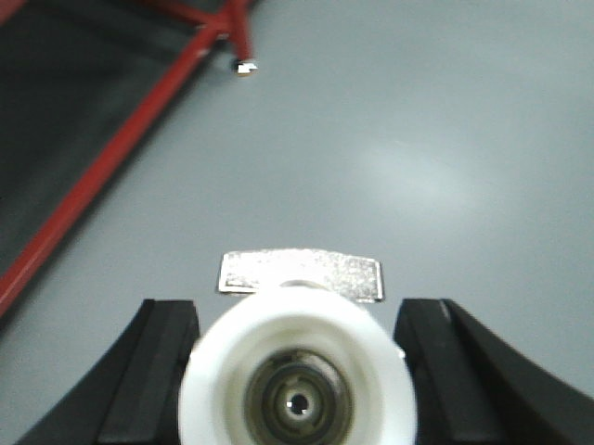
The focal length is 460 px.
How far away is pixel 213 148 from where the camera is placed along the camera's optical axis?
1.34 meters

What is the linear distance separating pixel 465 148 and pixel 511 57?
16.61 inches

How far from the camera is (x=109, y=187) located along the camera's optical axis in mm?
1345

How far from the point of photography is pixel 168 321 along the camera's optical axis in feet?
0.34

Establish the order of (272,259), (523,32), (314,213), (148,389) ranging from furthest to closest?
(523,32) → (314,213) → (272,259) → (148,389)

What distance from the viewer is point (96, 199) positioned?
133.0 centimetres

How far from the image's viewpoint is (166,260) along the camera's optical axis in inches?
49.46

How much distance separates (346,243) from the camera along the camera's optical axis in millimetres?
1266

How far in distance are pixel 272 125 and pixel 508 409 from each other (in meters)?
1.31

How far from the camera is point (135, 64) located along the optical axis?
1541 mm

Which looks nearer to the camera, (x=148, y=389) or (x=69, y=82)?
(x=148, y=389)

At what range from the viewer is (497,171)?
4.316 feet

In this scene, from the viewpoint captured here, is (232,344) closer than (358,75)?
Yes

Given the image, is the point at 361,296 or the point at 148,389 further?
the point at 361,296

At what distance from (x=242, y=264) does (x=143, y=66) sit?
1.56 meters

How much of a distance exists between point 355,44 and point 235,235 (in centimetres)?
74.7

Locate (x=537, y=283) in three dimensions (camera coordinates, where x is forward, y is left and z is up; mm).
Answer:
(1237, -645, -203)

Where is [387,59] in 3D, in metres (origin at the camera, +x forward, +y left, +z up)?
(1.513, -0.299, 0.486)

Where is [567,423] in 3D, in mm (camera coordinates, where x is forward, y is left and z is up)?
(80, -47, -38)

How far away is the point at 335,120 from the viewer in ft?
4.61

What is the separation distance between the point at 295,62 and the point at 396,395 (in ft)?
4.74

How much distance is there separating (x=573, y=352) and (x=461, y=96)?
0.80 metres

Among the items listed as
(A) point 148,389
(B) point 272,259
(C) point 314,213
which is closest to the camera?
(A) point 148,389
